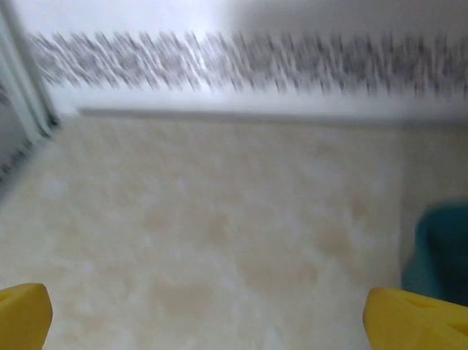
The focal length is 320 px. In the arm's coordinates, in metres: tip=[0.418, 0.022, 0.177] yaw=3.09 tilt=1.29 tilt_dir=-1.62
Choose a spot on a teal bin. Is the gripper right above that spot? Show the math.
Teal bin: pixel (434, 272)
Spot straight below the gripper: below the image
Error right in the image ≈ 0.145 m
Error up in the image ≈ 0.066 m
Image right, in the arm's axes = (cos(yaw), sin(yaw)) = (cos(3.09), sin(3.09)) = (-0.999, 0.052)
Image up, in the arm's axes = (-sin(yaw), cos(yaw)) = (-0.052, -0.999)
Move = error right × image right + error up × image up = 0.145 × (-0.999, 0.052) + 0.066 × (-0.052, -0.999) = (-0.148, -0.058) m
Goal = tip + move = (0.418, 0.022) + (-0.148, -0.058) = (0.270, -0.036) m
Distance to move = √((-0.148)² + (-0.058)²) = 0.159 m
Lined up (within 0.02 m)? 0.159 ≥ 0.02, so no
